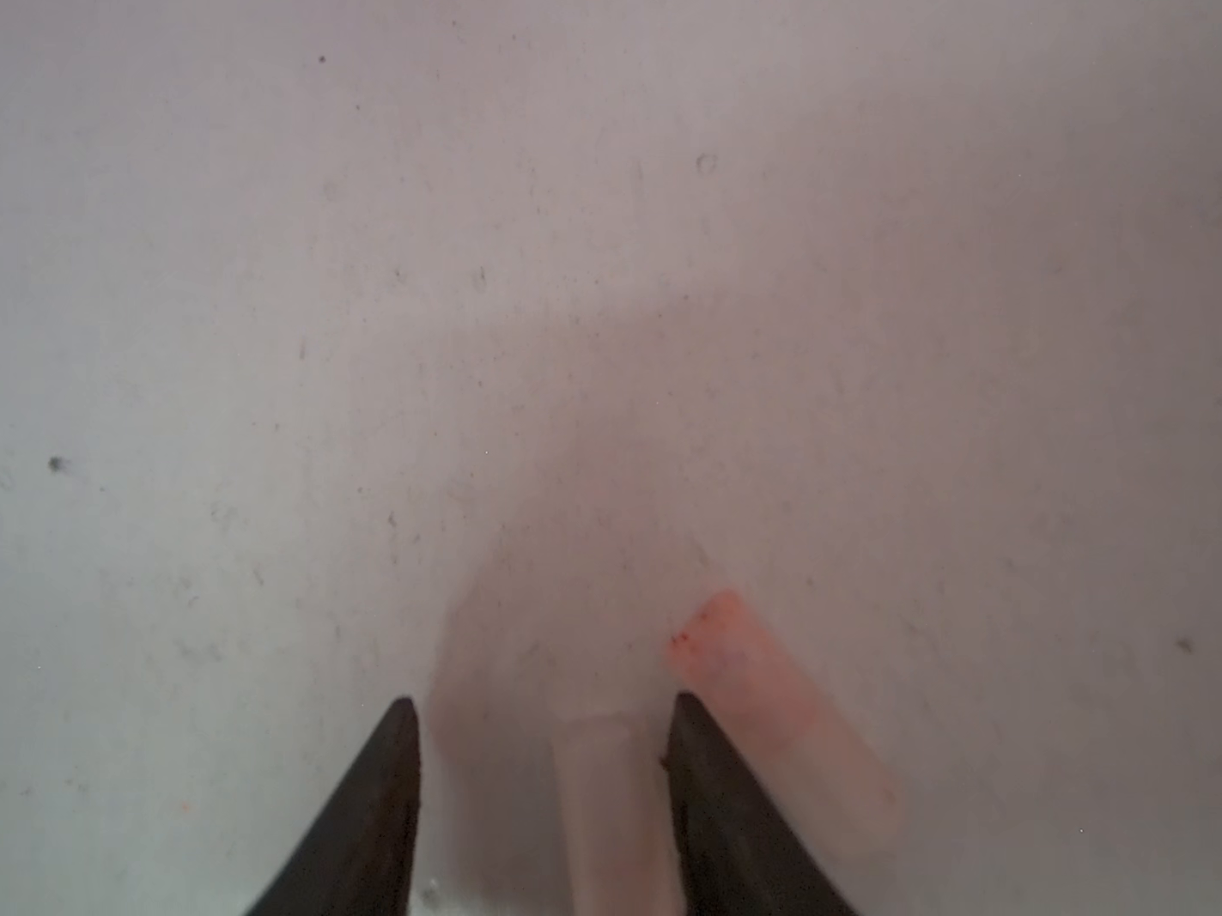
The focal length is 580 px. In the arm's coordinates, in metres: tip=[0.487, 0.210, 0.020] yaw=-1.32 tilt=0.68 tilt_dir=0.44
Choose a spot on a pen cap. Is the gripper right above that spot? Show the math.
Pen cap: pixel (604, 797)
Spot straight below the gripper: (532, 713)
Gap right in the picture ≈ 0.013 m
Gap up in the picture ≈ -0.011 m
Picture right, in the arm's axes = (cos(yaw), sin(yaw)) = (cos(-1.32), sin(-1.32)) = (0.248, -0.969)
Picture up, in the arm's axes = (-sin(yaw), cos(yaw)) = (0.969, 0.248)
Move = gap right · picture right + gap up · picture up = 0.013 · (0.248, -0.969) + (-0.011) · (0.969, 0.248) = (-0.007, -0.015) m
Goal = tip + move = (0.487, 0.210) + (-0.007, -0.015) = (0.480, 0.195) m
Length of the move = √((-0.007)² + (-0.015)²) = 0.017 m
Lined up (within 0.02 m)? 0.017 < 0.02, so yes
